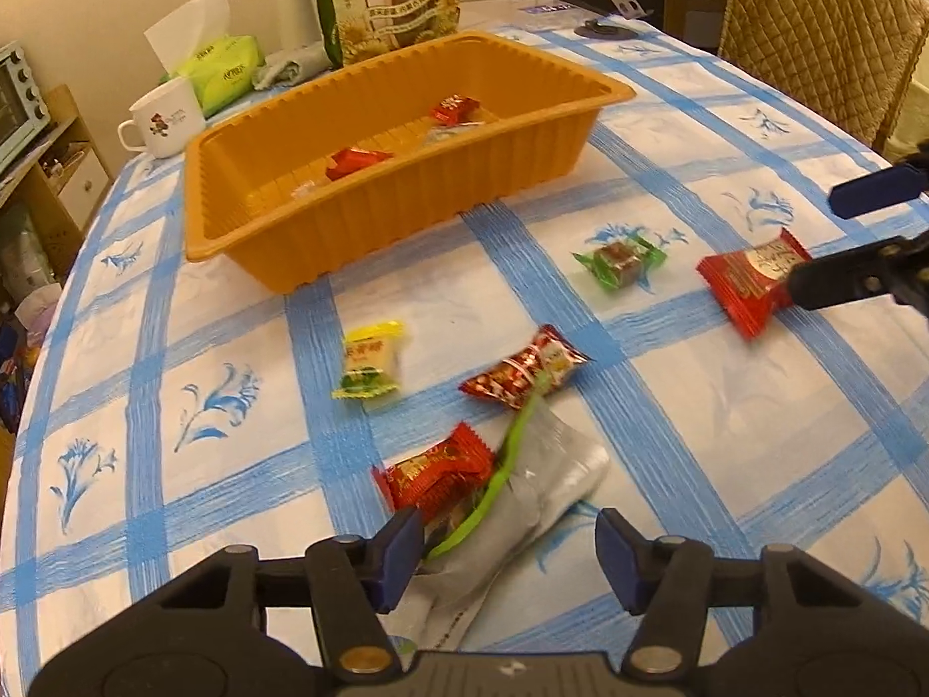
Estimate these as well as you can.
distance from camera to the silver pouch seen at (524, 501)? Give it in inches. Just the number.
7.0

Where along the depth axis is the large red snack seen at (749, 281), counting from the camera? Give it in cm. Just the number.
22.0

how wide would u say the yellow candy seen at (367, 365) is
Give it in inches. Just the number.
1.1

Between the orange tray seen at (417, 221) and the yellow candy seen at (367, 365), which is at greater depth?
orange tray

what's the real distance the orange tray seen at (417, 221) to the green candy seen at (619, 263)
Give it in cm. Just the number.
12.3

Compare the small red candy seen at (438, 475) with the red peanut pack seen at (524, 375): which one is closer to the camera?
small red candy

